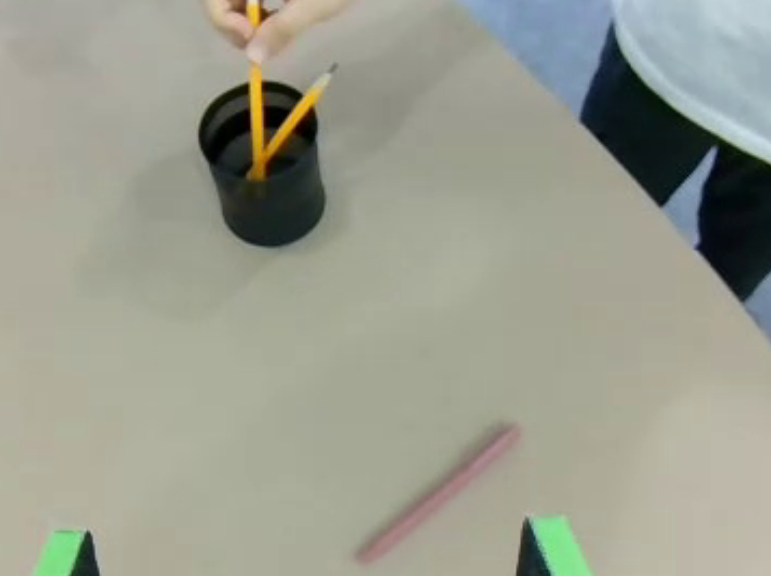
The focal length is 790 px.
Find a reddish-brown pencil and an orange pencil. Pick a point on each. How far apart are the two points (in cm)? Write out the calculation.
Reddish-brown pencil: pixel (437, 490), depth ≈ 51.3 cm
Orange pencil: pixel (253, 87), depth ≈ 50.4 cm
Offset in the image plane ≈ 29.5 cm
Depth offset = 51.3 - 50.4 = 0.9 cm
Straight-line distance = √(offset in the image plane² + depth offset²) = √(29.5² + 0.9²) = 29.5 cm
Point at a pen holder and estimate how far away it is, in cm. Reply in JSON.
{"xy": [266, 184], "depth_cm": 51.8}
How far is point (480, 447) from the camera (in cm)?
52.6
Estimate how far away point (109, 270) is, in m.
0.601
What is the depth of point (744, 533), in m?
0.480
